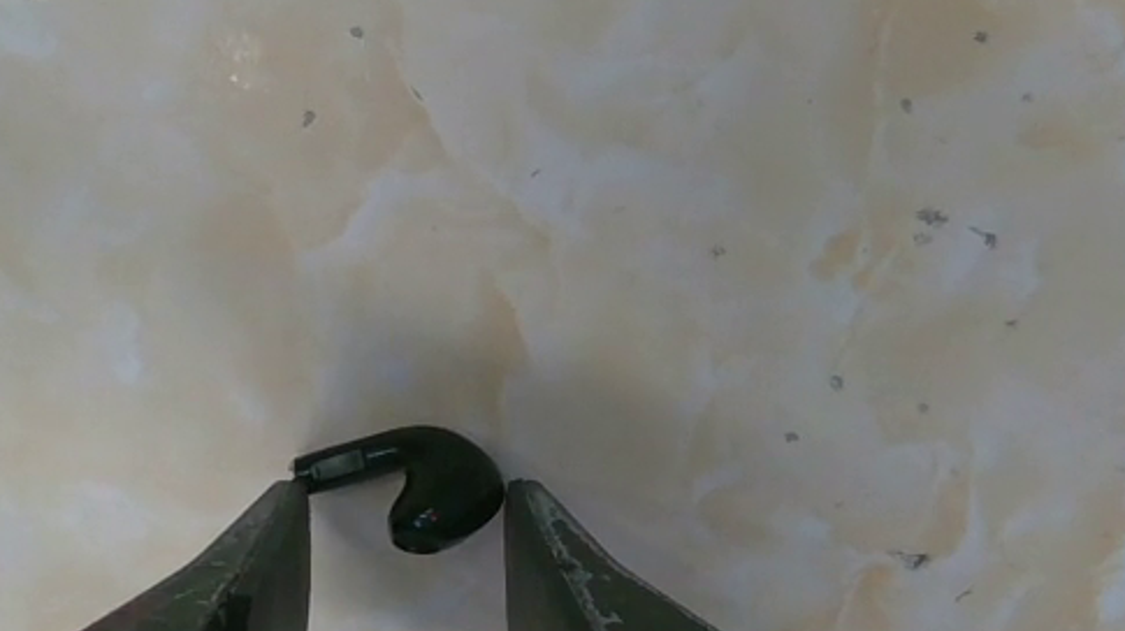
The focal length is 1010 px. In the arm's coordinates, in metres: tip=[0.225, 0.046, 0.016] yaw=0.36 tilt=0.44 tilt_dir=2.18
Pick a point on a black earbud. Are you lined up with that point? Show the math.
Black earbud: pixel (455, 490)
Where the gripper would land: (407, 502)
Offset right in the picture ≈ 0.007 m
Offset up in the picture ≈ 0.002 m
Picture right, in the arm's axes = (cos(yaw), sin(yaw)) = (cos(0.36), sin(0.36)) = (0.936, 0.352)
Picture up, in the arm's axes = (-sin(yaw), cos(yaw)) = (-0.352, 0.936)
Move = offset right × picture right + offset up × picture up = 0.007 × (0.936, 0.352) + 0.002 × (-0.352, 0.936) = (0.006, 0.004) m
Target = tip + move = (0.225, 0.046) + (0.006, 0.004) = (0.231, 0.050) m
Distance to move = √(0.006² + 0.004²) = 0.007 m
Lined up (within 0.02 m)? 0.007 < 0.02, so yes
